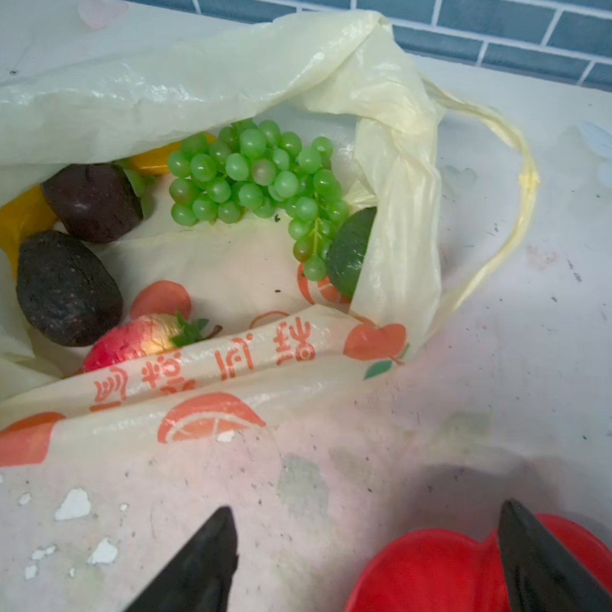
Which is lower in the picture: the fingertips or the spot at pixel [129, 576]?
the spot at pixel [129, 576]
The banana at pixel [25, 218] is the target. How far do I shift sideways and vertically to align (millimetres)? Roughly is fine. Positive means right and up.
[-251, 29]
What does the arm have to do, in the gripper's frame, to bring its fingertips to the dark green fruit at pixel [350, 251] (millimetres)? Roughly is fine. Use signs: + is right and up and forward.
[-8, 11, 185]
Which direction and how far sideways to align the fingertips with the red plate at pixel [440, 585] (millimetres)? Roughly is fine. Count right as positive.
46
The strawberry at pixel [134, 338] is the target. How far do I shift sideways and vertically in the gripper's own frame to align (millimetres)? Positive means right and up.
[-141, -24]
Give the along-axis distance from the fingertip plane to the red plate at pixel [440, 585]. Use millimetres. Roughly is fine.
56
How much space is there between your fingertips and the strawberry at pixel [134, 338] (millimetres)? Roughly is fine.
191
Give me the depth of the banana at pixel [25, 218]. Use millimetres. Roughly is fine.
264
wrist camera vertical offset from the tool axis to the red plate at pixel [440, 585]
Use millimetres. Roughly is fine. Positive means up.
-135
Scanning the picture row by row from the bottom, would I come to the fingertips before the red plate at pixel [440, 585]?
no
